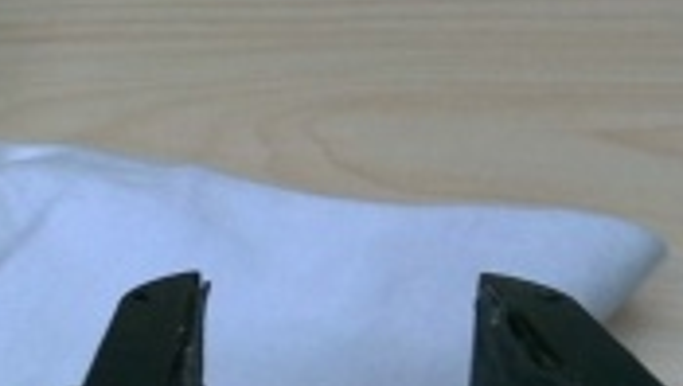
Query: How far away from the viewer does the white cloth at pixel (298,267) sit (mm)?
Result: 189mm
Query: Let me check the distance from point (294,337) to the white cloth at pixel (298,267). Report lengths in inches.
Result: 0.7in
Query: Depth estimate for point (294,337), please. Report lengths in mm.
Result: 178mm
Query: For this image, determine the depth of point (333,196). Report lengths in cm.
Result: 20.5cm
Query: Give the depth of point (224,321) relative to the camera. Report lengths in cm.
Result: 18.1cm
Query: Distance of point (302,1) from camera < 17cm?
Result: nope
